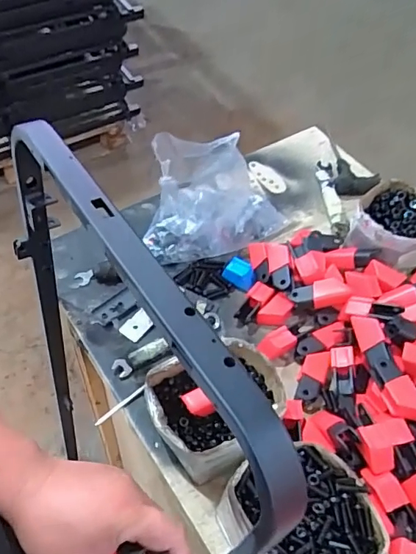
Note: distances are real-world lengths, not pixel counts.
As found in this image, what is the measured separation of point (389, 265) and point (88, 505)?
64.2 cm

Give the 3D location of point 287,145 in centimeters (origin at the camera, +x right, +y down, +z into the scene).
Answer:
(14.3, -24.7, 107.1)

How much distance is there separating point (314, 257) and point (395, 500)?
0.360 metres

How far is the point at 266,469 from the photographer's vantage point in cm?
32.6

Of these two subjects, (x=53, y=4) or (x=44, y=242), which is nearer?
(x=44, y=242)

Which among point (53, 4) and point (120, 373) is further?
point (53, 4)

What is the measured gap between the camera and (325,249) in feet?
2.816

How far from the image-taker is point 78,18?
1.960 meters

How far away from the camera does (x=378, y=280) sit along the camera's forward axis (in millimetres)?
790

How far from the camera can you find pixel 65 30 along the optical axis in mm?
1968

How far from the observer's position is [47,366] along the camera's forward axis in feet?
5.023

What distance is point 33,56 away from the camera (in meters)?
1.903

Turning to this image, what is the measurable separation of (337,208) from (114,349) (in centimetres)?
47.7

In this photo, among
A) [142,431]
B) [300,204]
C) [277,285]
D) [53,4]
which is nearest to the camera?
[142,431]

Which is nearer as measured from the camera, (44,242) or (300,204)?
(44,242)

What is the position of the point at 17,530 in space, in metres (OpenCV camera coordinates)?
(-0.135, 0.179, 0.301)

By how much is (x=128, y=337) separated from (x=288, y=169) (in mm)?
481

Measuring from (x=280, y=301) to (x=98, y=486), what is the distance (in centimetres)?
48.8

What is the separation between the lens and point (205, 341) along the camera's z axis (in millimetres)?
348

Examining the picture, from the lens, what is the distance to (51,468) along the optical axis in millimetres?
344

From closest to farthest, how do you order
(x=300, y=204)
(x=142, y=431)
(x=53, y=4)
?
(x=142, y=431)
(x=300, y=204)
(x=53, y=4)

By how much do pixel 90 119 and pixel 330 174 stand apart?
5.002ft

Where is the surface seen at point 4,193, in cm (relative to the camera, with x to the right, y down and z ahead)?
(-87.9, -34.5, 205.0)
